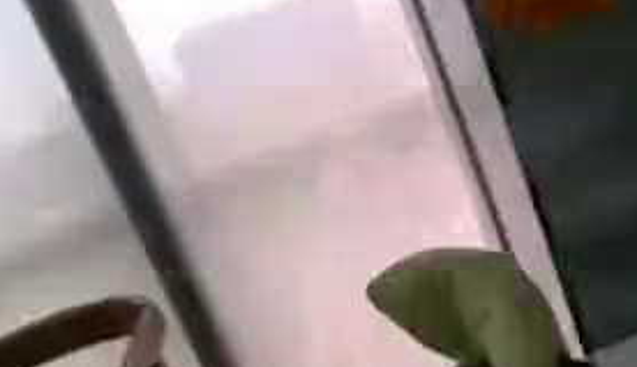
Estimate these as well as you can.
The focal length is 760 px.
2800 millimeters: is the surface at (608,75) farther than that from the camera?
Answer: no
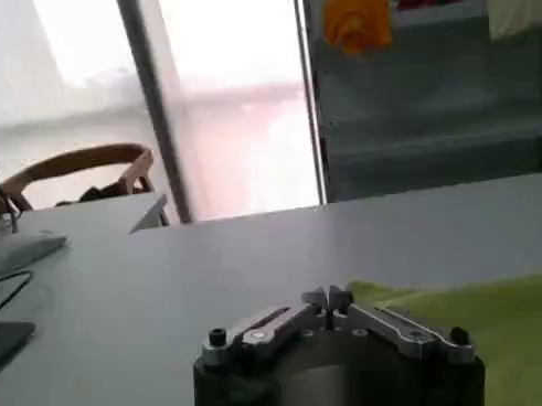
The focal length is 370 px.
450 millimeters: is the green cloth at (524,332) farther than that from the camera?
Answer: no
